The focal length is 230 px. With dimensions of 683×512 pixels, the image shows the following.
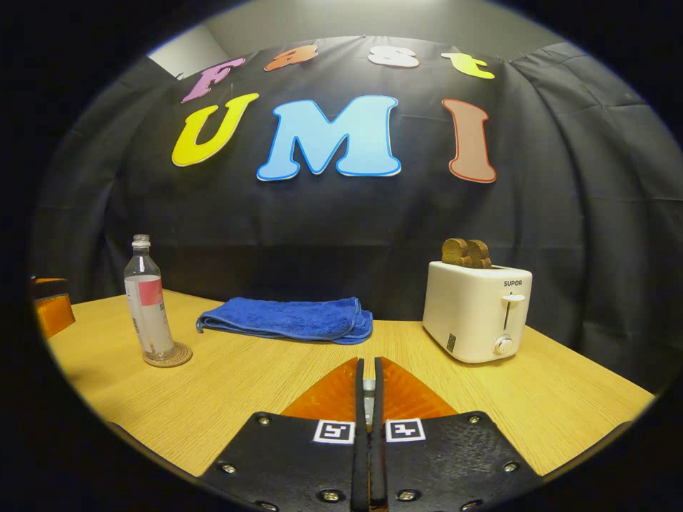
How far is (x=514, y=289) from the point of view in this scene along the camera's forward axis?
24.1 cm

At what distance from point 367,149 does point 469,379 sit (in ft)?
1.837

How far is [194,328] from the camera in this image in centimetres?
38.2

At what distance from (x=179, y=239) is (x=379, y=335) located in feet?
2.069

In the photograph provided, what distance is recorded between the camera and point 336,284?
0.516 metres

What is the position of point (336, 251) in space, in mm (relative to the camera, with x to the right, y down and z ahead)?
(-11, -12, 507)

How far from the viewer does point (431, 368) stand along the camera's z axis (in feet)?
0.899

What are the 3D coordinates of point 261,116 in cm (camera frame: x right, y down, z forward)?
(-24.9, -46.2, 51.5)

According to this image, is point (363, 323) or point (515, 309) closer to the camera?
point (515, 309)

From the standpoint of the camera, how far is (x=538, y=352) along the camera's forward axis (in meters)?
0.248

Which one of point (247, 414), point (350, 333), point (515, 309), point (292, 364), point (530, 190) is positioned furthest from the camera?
point (530, 190)

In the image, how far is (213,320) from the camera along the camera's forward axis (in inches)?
15.46

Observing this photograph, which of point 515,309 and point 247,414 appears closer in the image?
point 247,414

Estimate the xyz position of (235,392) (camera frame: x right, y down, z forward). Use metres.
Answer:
(-0.136, 0.186, 0.206)

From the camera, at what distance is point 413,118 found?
480 mm

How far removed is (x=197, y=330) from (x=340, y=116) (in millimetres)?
657

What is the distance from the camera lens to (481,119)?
46.3cm

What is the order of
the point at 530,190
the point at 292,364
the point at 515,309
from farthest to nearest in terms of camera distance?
the point at 530,190, the point at 292,364, the point at 515,309

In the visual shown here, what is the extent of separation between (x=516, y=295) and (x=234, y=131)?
79.2cm

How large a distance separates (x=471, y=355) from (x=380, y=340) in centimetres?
17.7

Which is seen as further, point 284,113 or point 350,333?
point 284,113

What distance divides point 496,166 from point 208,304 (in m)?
0.913

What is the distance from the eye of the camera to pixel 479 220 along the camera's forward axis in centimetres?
47.6
